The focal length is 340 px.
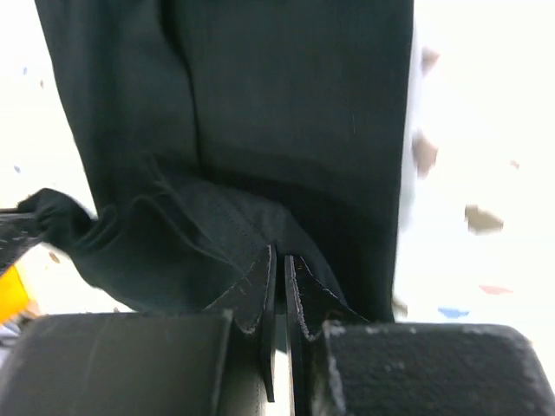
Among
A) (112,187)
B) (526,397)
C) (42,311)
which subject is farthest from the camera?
(42,311)

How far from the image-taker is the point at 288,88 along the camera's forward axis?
0.166 m

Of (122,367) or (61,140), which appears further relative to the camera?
(61,140)

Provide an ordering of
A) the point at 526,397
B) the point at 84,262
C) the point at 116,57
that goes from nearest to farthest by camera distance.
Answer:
the point at 526,397, the point at 116,57, the point at 84,262

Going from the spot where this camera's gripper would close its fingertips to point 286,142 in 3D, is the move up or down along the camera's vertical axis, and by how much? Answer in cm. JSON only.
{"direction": "up", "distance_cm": 5.5}

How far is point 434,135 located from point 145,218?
0.192 m

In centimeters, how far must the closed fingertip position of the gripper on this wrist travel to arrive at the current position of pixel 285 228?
1.5

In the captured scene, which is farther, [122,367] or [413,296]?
[413,296]

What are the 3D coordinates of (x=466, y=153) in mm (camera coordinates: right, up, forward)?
(80, 26, 150)

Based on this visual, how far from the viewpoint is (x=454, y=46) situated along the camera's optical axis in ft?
0.447

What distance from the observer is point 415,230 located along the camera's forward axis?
0.573ft

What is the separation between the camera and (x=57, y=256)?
0.372 meters

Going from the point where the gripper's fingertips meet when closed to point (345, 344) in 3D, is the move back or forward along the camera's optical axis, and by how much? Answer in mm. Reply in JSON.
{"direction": "back", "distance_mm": 117}

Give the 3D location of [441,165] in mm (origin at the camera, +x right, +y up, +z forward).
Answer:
(73, 22, 157)

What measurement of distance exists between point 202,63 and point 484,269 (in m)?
0.181

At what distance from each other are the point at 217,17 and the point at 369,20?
0.254 ft

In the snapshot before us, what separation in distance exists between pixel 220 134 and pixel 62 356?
0.572 feet

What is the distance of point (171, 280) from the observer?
24.4cm

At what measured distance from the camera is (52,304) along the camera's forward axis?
434mm

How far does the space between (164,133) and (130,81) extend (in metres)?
0.039

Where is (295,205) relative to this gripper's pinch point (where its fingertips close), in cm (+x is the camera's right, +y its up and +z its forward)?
(0.7, 2.2, 3.7)

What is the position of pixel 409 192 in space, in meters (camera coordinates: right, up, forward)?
(0.062, 0.010, 0.168)

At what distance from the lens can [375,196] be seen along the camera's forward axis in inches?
6.59

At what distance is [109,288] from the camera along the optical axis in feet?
0.913

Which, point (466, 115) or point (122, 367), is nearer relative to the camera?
point (122, 367)

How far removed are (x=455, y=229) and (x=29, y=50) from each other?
32.0cm

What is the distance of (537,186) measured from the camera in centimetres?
14.3
